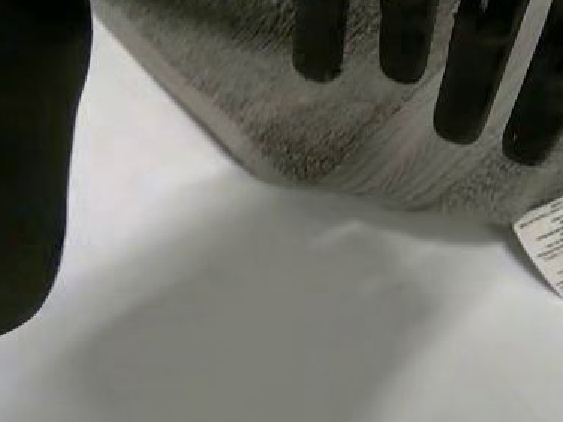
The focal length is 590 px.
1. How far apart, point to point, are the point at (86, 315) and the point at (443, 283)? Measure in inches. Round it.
6 inches
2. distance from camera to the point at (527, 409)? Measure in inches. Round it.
9 inches
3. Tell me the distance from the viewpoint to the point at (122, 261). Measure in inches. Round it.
9 inches
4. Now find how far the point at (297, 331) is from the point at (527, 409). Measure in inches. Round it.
4 inches
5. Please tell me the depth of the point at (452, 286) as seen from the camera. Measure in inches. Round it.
10 inches
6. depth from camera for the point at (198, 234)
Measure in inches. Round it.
10 inches
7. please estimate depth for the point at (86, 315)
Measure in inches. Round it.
9 inches
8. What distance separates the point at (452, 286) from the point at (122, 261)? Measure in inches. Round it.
6 inches
